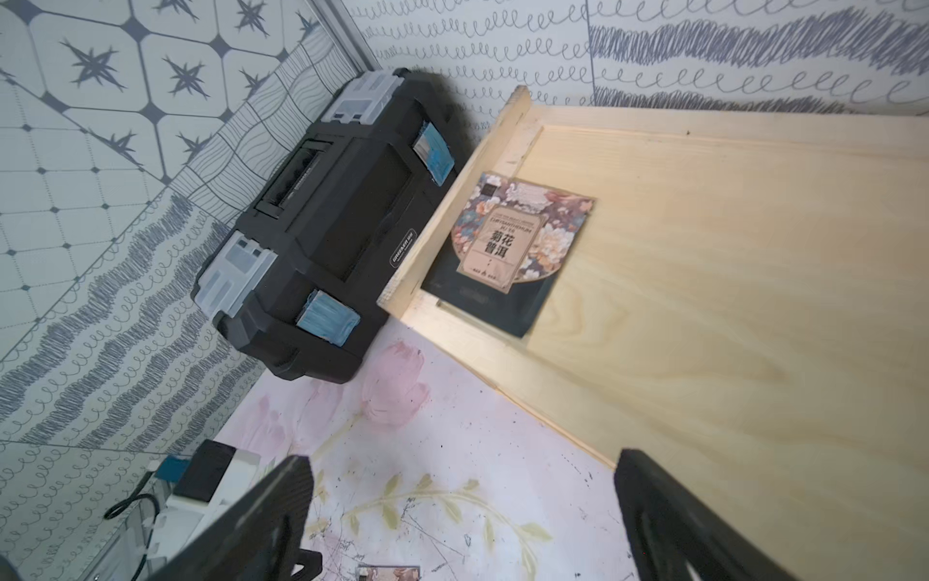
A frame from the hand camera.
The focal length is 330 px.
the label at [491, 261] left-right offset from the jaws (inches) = right 0.7
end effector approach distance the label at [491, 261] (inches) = 4.6
